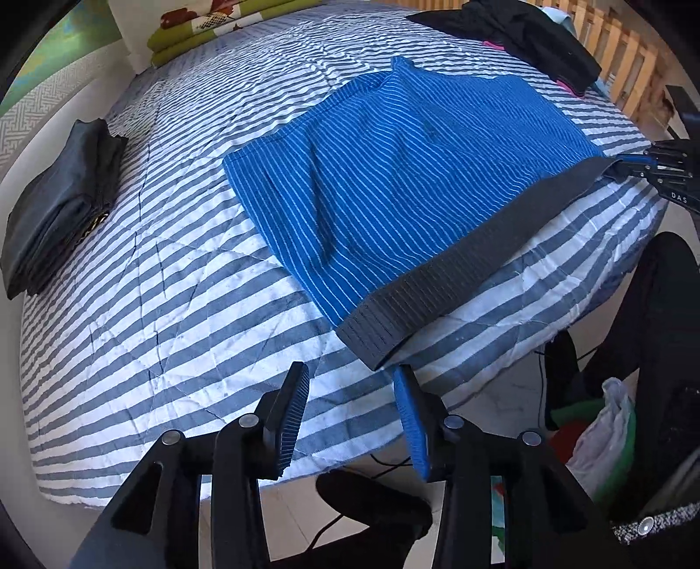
> What's the range from the camera to pixel (410, 178)? Report lengths in inches.
6.9 in
> Along the viewing direction, how far away is pixel (286, 220)? Report lengths in inches.
6.8 in
> Which of these is closer to the viewer: pixel (143, 240) or pixel (555, 197)?
pixel (555, 197)
> Give me the range from the camera to pixel (496, 204). Report lengths in inches.
6.4 in
> Looking at this photo, is pixel (372, 418) farther from the camera than pixel (511, 206)? (yes/no)
no
> Distance of pixel (372, 418) relative to pixel (555, 197)? Report lengths in inches.
8.1 in
